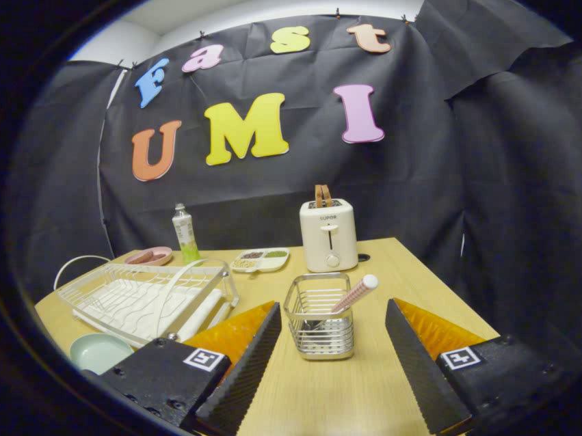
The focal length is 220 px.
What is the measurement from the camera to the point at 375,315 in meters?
0.28

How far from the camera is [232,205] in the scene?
834 millimetres

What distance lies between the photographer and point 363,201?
0.77m

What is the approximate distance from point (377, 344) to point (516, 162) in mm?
669

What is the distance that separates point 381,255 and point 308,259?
0.22m

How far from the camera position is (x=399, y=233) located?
2.507 feet

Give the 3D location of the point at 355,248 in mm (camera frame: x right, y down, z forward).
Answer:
(143, 79, 477)

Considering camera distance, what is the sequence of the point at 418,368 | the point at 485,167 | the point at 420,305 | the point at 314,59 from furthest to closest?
1. the point at 314,59
2. the point at 485,167
3. the point at 420,305
4. the point at 418,368

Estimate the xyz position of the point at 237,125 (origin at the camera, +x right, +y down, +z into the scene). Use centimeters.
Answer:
(-23.0, -41.6, 79.1)

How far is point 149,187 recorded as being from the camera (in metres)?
0.87

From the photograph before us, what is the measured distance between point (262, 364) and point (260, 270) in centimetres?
45.2

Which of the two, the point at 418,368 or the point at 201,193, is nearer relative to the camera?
the point at 418,368

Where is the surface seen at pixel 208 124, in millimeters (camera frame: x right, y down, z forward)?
(-366, -439, 804)

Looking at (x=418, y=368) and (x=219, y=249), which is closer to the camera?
(x=418, y=368)

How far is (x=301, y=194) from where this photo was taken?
2.617 ft

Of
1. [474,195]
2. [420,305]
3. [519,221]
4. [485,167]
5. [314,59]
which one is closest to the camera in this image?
[420,305]

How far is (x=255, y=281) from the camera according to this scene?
47.9 centimetres

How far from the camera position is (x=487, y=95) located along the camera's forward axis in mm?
371

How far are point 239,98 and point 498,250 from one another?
1189mm

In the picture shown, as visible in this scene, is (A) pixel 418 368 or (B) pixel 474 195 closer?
(A) pixel 418 368

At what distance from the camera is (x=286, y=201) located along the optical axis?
0.81 m

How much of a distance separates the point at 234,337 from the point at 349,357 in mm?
182

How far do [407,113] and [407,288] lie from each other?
75.0cm
